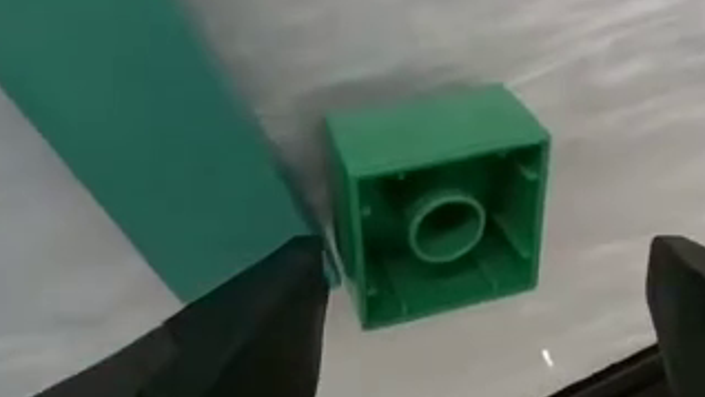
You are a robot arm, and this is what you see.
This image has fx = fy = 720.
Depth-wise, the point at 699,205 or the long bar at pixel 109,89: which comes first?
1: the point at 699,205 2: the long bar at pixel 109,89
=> 2
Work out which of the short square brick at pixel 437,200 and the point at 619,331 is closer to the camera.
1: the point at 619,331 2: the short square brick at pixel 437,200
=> 2
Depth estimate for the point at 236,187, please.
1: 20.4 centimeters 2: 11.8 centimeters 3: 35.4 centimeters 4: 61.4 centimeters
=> 2
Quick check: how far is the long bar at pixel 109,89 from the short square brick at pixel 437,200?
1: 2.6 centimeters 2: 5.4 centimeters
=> 2
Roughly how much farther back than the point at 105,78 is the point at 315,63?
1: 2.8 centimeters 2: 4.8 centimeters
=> 1
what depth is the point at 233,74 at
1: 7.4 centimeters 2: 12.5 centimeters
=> 2
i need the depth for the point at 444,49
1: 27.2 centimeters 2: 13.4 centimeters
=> 2
